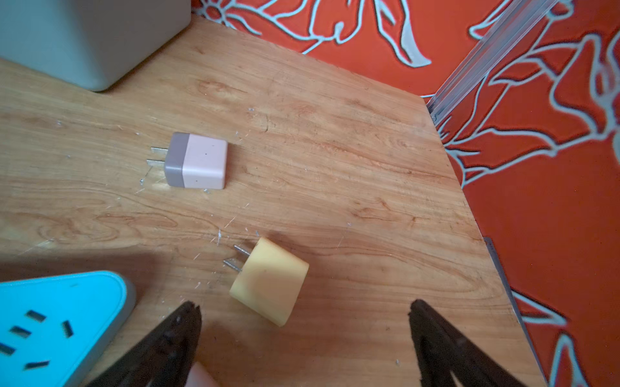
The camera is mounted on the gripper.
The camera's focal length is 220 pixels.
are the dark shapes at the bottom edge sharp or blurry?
blurry, out of focus
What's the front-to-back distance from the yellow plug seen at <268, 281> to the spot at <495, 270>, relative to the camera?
108 mm.
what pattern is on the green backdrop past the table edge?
The backdrop is red-orange, not green, and it has a pale branching pattern.
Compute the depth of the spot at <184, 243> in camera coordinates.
170 mm.
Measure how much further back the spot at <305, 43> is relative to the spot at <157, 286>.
244 mm.
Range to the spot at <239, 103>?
270 mm.
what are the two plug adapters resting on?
a wooden surface
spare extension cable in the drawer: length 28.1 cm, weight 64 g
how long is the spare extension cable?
The spare extension cable is 28.1 cm long.
